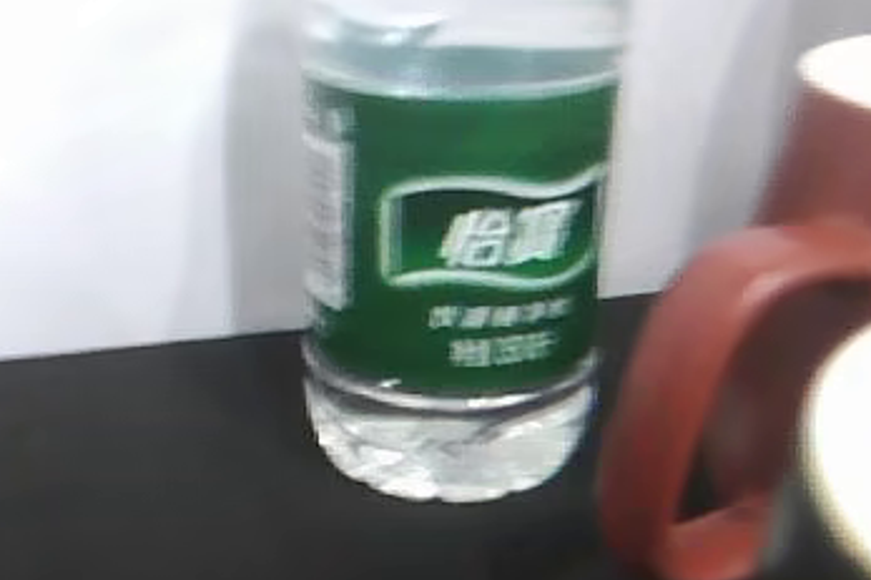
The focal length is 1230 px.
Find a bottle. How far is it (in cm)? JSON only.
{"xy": [463, 23], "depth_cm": 20.1}
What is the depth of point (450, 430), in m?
0.231
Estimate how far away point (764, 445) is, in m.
0.202
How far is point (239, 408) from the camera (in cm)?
27.2
